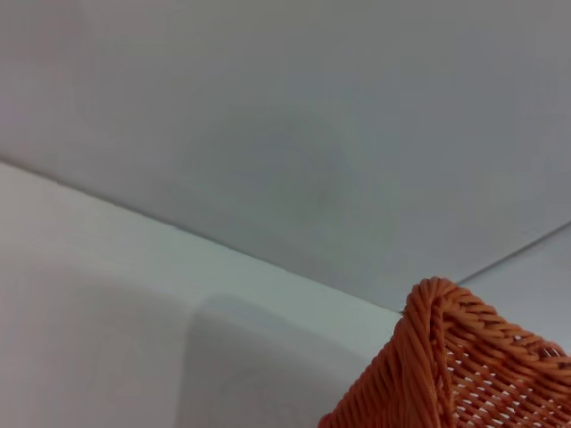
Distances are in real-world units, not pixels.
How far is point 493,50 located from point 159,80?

Around 0.156m, point to point.

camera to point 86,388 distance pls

The depth is 0.229m.

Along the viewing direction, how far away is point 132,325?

I'd say 0.262m.

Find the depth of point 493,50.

Maybe 0.257m.

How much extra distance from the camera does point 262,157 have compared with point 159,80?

That's about 0.045m.

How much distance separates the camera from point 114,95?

Somewhere near 0.247m.

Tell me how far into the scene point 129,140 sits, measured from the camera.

Looks like 0.268m.

